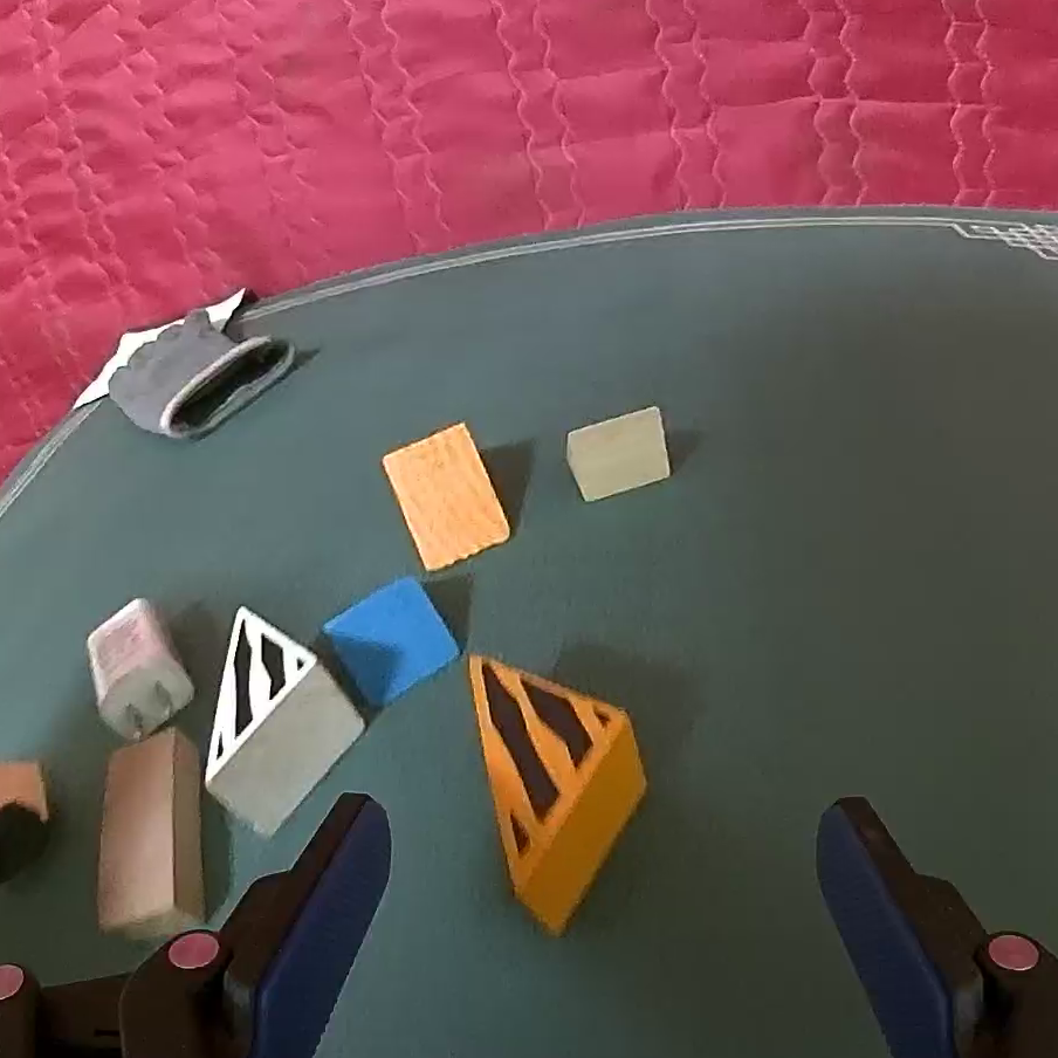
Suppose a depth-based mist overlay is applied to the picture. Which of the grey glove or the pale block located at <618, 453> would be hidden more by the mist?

the grey glove

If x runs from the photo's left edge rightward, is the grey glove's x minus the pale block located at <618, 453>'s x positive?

no

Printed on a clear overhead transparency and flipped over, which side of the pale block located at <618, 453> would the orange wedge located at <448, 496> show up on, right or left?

right

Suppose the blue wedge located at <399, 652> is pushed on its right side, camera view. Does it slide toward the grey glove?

yes

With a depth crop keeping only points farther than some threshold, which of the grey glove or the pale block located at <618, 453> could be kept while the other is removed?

the grey glove

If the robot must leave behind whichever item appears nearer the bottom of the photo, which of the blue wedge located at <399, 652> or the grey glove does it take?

the grey glove

